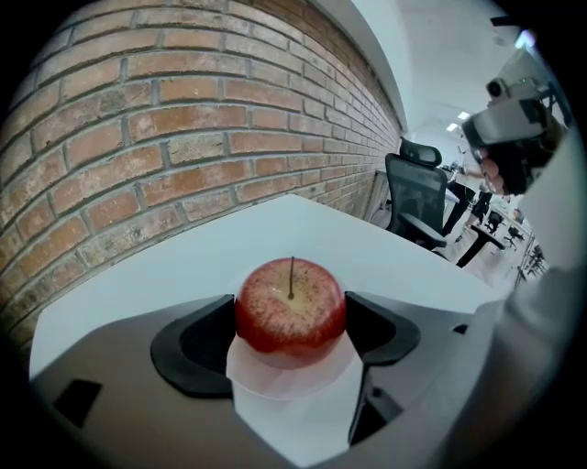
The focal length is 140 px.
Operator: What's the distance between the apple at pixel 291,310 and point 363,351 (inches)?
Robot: approx 2.7 in
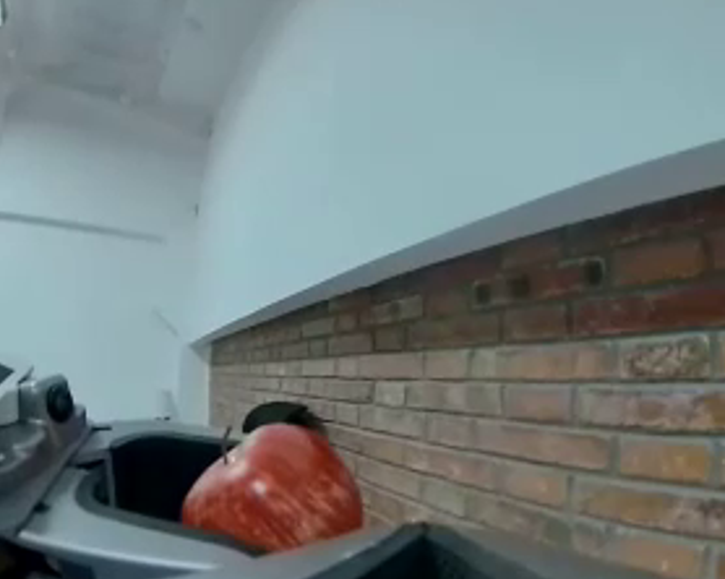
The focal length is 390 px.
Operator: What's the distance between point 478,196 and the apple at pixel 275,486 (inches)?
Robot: approx 15.4 in
